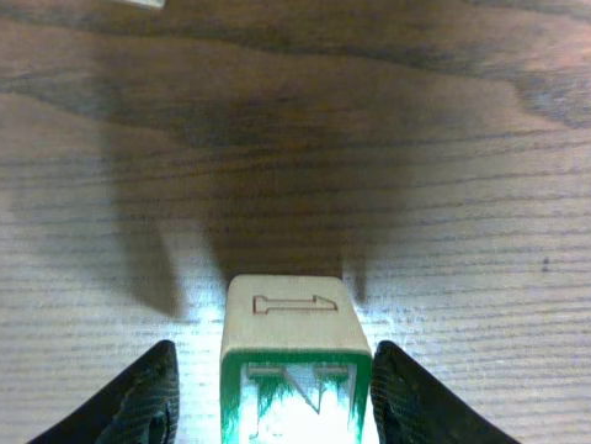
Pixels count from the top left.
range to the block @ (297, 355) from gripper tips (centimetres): 2.1
